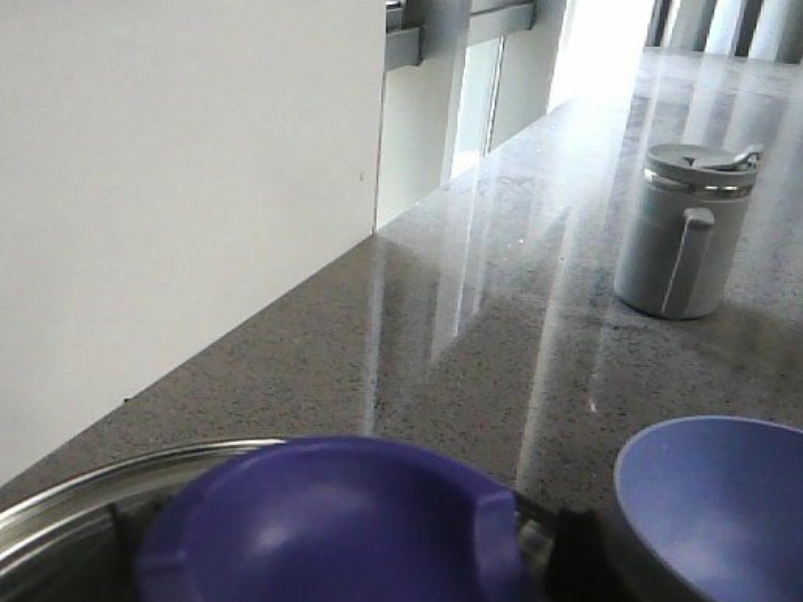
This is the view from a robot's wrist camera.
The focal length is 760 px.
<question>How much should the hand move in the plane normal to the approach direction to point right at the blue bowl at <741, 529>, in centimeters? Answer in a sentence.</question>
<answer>You'd move 19 centimetres to the right and 15 centimetres down.</answer>
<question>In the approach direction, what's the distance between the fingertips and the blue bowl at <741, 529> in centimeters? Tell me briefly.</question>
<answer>About 23 centimetres, forward only.</answer>
